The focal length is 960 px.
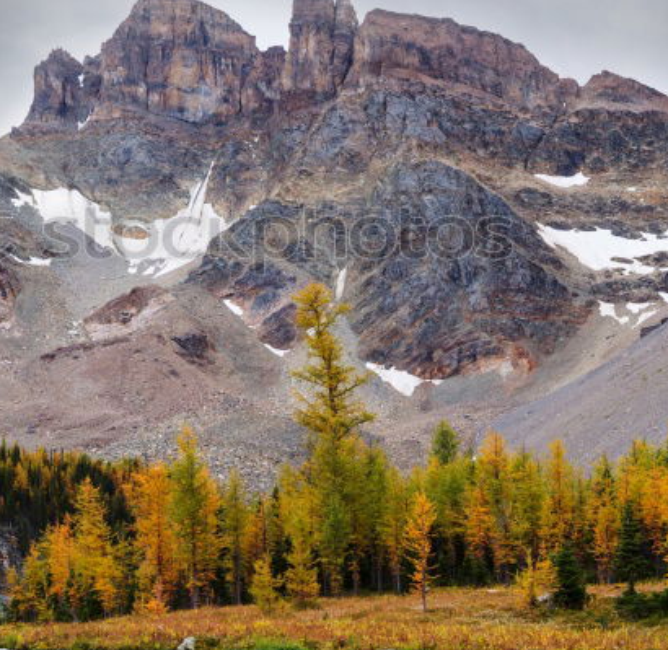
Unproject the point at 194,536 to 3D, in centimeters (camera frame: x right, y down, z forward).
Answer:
(-1054, 1541, 7116)

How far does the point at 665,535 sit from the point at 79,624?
46713 millimetres

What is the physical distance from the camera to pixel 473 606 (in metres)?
56.7

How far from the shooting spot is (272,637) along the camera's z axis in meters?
39.8

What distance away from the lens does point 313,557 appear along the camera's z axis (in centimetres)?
8013

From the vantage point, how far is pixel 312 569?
73.3 m

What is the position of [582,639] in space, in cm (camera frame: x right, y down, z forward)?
(888, 1141, 3748)

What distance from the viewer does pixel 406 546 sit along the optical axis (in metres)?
82.5

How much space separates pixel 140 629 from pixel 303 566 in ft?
84.0

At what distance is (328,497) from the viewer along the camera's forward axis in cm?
6030

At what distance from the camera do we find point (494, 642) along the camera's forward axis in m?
36.2

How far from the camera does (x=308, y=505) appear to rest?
74917 mm

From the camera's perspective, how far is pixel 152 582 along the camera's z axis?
75.2 m

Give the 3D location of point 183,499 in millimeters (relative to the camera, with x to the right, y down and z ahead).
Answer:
(-11193, 12481, 69763)
